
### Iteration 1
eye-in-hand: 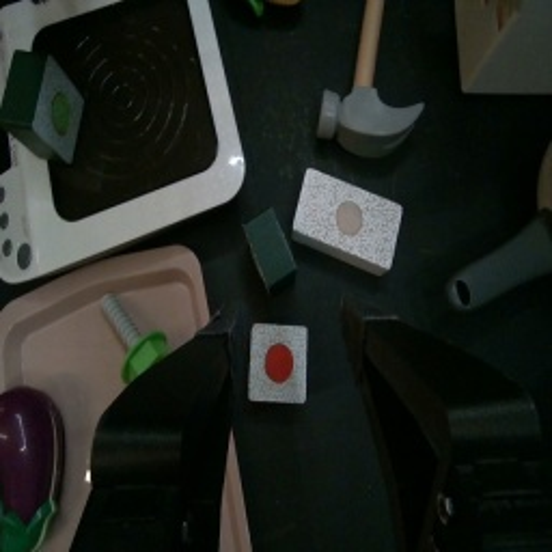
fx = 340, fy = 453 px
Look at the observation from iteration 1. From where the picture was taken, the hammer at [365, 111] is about 22.5 centimetres away.

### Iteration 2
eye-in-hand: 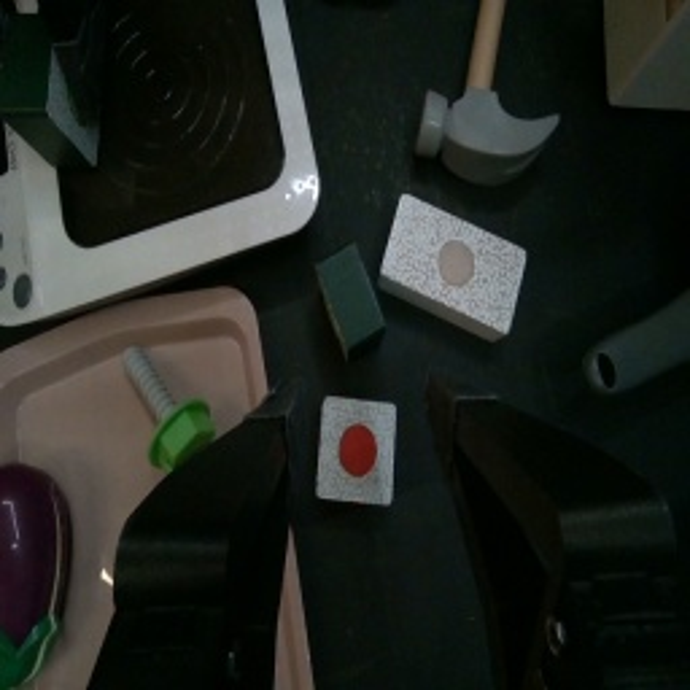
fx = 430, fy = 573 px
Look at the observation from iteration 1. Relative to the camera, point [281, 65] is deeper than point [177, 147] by 4.0 centimetres.
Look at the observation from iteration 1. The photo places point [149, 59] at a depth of 22.1 centimetres.
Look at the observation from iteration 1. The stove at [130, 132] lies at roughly 21.4 centimetres from the camera.
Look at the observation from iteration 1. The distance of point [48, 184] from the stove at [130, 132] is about 5.3 centimetres.
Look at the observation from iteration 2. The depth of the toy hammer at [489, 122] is 21.1 centimetres.
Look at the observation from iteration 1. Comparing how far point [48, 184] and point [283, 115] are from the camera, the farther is point [283, 115].
